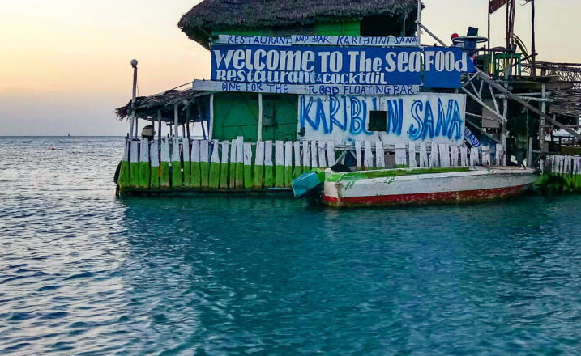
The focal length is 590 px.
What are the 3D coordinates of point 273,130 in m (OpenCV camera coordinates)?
(-0.65, -1.85, 22.87)

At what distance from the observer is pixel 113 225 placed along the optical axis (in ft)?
56.4

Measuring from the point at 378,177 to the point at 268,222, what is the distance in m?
4.15

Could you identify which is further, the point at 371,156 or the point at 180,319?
the point at 371,156

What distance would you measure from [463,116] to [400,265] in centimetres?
1174

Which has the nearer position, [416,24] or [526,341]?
[526,341]

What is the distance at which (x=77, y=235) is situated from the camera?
1586 cm

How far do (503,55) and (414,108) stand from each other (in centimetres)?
494

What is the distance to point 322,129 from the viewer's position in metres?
21.9

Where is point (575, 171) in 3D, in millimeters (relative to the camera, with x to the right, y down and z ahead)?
(11002, -233, 21992)

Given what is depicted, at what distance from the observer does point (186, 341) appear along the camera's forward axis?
25.5 feet

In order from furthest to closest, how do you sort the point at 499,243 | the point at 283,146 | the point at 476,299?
the point at 283,146 > the point at 499,243 > the point at 476,299

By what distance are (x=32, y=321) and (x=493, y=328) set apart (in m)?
6.53

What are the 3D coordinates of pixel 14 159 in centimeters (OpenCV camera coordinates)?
(-2928, -200, 6452)

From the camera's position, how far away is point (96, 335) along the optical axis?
808cm

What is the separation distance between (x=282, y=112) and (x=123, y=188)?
660 centimetres

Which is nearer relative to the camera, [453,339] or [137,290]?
[453,339]

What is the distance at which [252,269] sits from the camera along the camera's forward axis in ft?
37.4

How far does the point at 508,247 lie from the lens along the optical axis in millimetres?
13048

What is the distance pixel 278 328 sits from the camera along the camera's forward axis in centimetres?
815

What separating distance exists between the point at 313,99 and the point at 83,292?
13.4 meters

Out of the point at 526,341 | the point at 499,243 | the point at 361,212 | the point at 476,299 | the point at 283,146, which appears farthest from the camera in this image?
the point at 283,146

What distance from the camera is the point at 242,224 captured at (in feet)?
54.1
